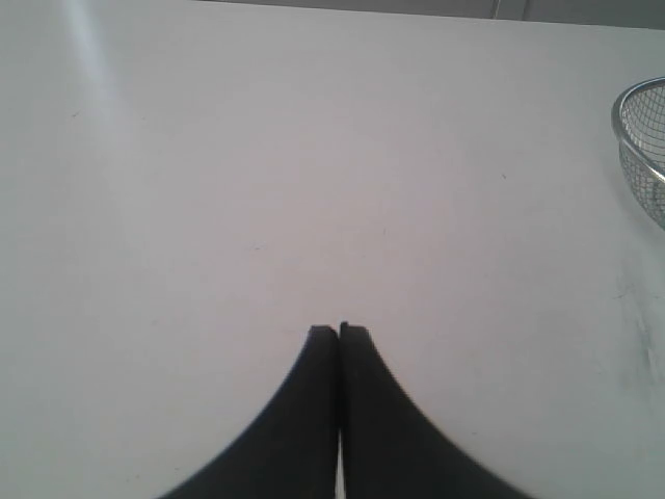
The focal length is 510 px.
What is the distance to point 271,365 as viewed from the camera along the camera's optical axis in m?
0.255

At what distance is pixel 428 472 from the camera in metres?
0.064

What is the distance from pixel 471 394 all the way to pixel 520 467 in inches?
1.46

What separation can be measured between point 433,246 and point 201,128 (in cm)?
21.8

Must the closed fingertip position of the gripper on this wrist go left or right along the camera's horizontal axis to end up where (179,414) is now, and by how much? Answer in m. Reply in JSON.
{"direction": "left", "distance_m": 0.070}

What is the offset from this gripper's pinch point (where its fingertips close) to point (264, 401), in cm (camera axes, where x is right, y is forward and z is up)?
(-3.3, 12.1, -5.0)

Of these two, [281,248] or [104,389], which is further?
[281,248]

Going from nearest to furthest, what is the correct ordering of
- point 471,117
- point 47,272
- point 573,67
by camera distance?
point 47,272
point 471,117
point 573,67

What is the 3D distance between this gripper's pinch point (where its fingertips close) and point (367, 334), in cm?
15.3

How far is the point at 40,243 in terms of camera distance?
308mm

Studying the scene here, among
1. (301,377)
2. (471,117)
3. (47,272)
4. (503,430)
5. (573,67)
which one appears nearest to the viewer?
(301,377)

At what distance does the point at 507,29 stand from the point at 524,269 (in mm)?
438

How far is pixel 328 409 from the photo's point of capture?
0.084m

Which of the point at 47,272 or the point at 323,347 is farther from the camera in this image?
the point at 47,272

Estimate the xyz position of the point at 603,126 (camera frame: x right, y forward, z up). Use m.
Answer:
(0.245, 0.464, 0.090)

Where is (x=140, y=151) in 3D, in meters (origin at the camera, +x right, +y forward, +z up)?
(-0.144, 0.391, 0.057)

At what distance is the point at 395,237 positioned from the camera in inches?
13.15

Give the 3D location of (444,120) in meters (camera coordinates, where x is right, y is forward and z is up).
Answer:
(0.101, 0.459, 0.095)

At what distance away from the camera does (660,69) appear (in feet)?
1.865

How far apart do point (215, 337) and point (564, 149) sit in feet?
1.080

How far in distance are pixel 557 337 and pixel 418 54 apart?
0.385 meters

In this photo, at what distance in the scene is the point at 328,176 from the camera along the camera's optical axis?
382mm

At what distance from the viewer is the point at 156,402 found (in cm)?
23.6

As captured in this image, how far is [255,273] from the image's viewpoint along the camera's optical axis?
0.987 feet

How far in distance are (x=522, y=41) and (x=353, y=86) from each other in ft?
0.826

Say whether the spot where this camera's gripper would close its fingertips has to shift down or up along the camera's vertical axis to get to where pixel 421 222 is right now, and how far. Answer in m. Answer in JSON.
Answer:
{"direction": "up", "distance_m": 0.034}

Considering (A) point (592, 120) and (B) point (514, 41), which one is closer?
(A) point (592, 120)
